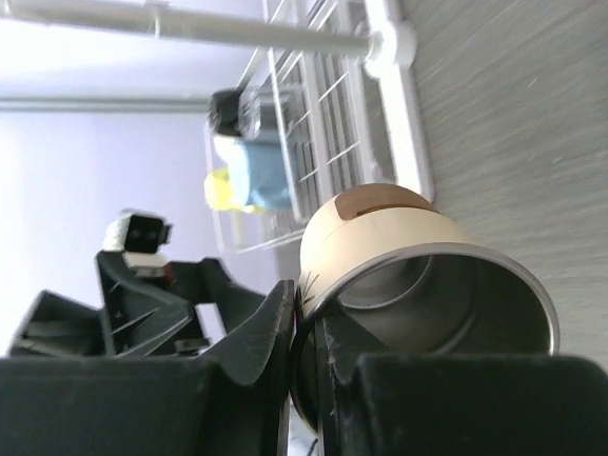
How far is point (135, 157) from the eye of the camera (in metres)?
0.896

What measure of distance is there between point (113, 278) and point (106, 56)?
0.557 meters

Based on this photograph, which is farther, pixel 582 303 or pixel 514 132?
pixel 514 132

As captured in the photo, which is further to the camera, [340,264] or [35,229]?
[35,229]

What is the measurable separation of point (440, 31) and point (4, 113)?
2.710 feet

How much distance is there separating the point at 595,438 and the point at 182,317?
0.305m

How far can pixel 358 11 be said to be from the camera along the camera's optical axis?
0.527 metres

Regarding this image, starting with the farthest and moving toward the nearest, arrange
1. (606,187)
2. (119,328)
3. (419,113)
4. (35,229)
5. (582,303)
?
(35,229), (419,113), (119,328), (582,303), (606,187)

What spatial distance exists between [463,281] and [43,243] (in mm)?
871

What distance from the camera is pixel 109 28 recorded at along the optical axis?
1.078 feet

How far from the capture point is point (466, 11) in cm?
37.1

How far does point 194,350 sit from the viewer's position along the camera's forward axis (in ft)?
1.259

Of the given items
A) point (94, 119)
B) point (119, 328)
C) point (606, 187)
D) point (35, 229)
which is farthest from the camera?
point (94, 119)

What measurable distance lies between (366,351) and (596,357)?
297 mm

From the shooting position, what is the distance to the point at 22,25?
63.2cm

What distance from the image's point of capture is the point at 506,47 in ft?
1.108

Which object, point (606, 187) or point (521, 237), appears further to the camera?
point (521, 237)

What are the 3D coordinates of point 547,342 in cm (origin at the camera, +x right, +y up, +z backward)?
(7.4, -3.5, -12.4)

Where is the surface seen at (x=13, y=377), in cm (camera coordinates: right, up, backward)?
(-2.4, -1.2, -3.3)

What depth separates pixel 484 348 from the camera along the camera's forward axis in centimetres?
14.8

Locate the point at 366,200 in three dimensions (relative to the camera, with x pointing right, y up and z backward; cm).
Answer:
(2.4, 1.1, -16.0)

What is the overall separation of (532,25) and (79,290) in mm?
855

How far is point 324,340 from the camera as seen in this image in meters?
0.089
